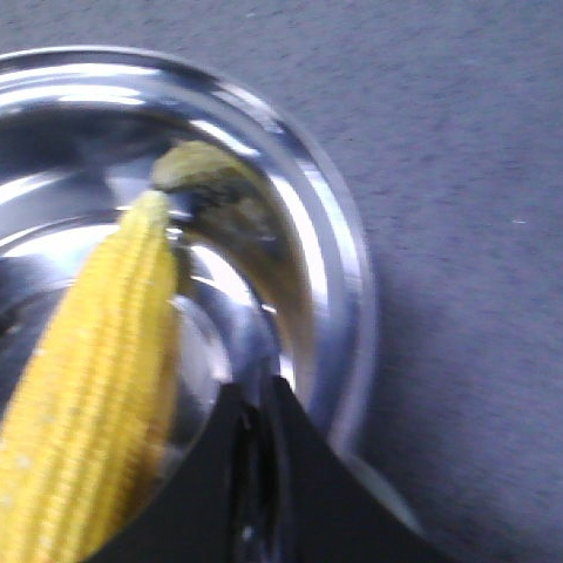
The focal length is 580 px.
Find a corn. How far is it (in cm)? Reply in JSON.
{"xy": [69, 463], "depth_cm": 19.1}
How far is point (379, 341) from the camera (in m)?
0.303
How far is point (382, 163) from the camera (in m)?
0.361
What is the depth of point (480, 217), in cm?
33.5
